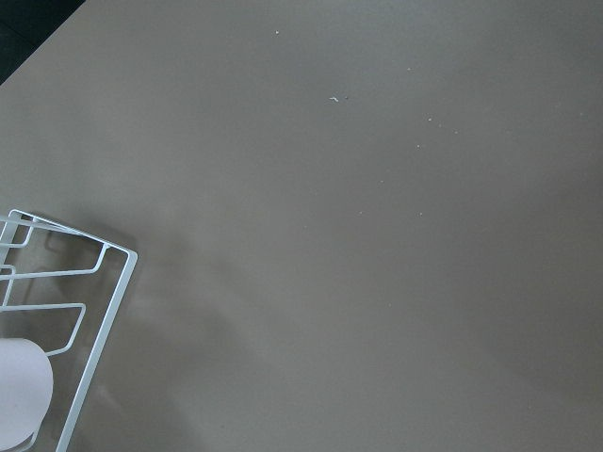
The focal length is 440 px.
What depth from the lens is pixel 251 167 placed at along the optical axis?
392mm

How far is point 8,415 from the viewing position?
27.7cm

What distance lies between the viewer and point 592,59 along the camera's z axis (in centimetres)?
36.1

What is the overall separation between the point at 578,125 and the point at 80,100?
1.475 feet

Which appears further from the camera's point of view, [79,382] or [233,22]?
[233,22]

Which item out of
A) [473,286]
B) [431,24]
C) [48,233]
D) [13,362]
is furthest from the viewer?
[48,233]

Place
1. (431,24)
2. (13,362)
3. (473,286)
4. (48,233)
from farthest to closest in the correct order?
(48,233) → (431,24) → (473,286) → (13,362)

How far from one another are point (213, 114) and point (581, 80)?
31.6 cm

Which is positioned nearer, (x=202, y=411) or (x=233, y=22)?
(x=202, y=411)

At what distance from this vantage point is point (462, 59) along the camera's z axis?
377 millimetres

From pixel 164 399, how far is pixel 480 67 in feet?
1.286

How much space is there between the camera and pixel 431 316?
0.352 m

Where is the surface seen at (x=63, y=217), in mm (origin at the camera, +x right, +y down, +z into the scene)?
(-225, -11, 413)

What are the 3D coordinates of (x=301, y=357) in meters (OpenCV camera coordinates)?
(-0.001, 0.107, 0.363)

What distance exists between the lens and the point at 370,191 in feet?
1.224

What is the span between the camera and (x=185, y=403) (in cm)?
37.2

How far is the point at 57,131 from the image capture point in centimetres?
42.7

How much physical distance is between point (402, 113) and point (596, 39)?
170 millimetres

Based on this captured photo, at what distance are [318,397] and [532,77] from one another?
320 millimetres

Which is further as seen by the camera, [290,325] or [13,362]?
[290,325]

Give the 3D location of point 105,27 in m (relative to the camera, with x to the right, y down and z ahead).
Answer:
(-0.196, -0.200, 0.435)

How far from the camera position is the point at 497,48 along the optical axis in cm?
37.4

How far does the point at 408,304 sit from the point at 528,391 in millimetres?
109
